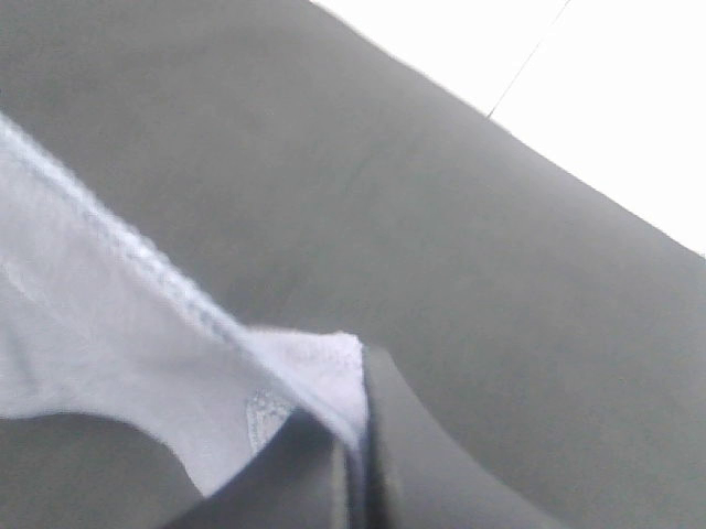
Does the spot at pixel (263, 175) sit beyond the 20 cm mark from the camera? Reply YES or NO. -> YES
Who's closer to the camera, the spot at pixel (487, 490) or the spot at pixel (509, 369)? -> the spot at pixel (487, 490)
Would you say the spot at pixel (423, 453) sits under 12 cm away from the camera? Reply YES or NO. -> YES
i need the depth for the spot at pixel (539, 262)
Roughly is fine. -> ~39 cm
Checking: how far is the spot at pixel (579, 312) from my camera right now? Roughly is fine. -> ~37 cm
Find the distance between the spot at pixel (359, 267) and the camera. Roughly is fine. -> ~34 cm
